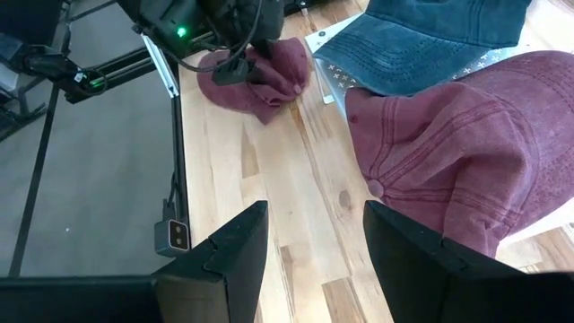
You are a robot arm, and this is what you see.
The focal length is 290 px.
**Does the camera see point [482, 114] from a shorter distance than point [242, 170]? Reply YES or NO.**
YES.

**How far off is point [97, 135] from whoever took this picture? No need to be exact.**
73 in, roughly.

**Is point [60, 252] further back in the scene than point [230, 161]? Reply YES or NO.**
YES.

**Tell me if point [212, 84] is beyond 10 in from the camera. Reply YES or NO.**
YES.

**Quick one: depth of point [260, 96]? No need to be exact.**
19 in, roughly.

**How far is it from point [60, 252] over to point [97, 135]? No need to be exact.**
They're about 29 in apart.

